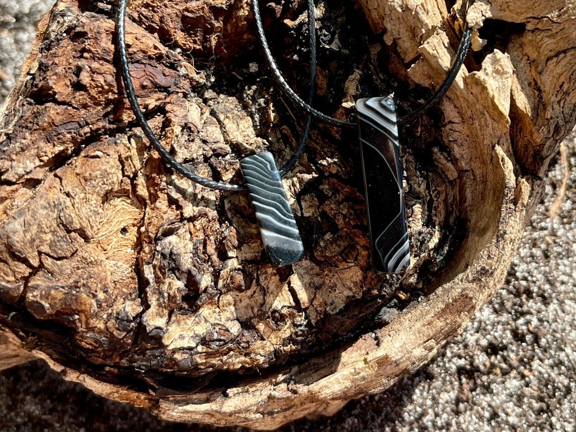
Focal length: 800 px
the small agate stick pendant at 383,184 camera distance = 18 cm
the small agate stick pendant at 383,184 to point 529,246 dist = 7 cm
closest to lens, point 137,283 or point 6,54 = Point 137,283
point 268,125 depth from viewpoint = 19 cm
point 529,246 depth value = 22 cm
